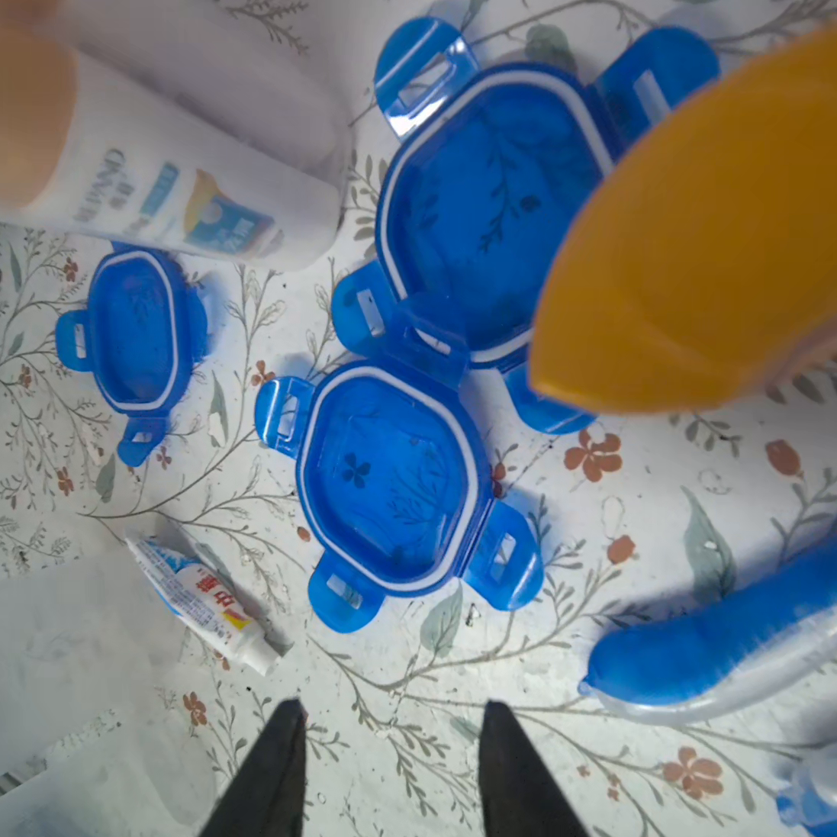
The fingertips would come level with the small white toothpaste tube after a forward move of 13.8 centimeters.
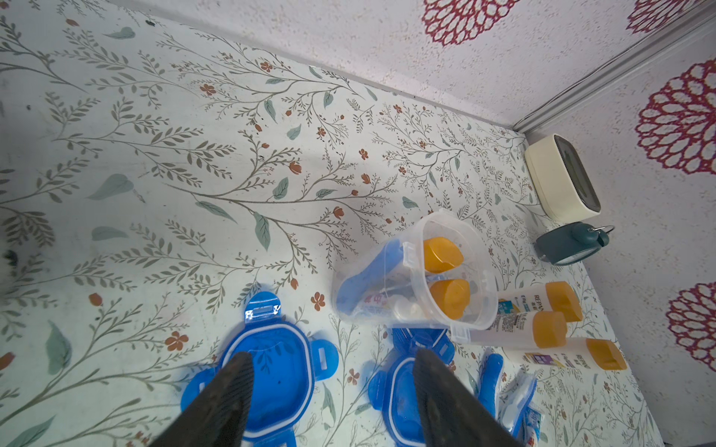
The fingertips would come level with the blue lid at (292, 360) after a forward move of 8.9 centimeters.
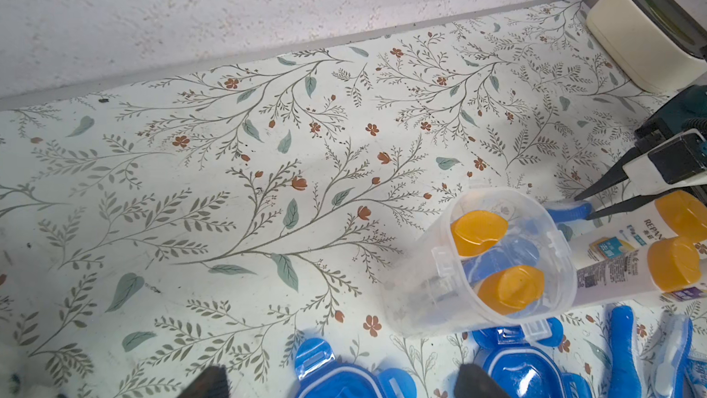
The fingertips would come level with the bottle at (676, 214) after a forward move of 16.9 centimeters.
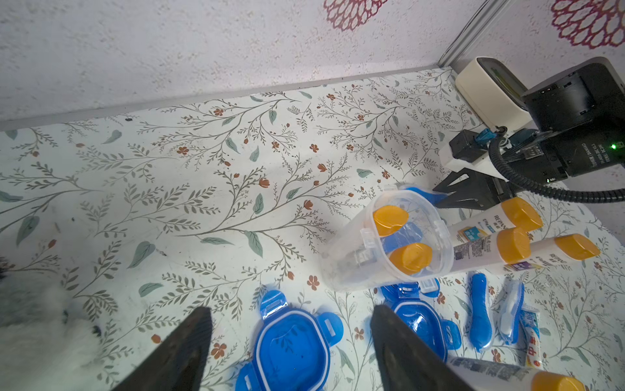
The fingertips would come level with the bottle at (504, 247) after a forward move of 13.8 centimeters.
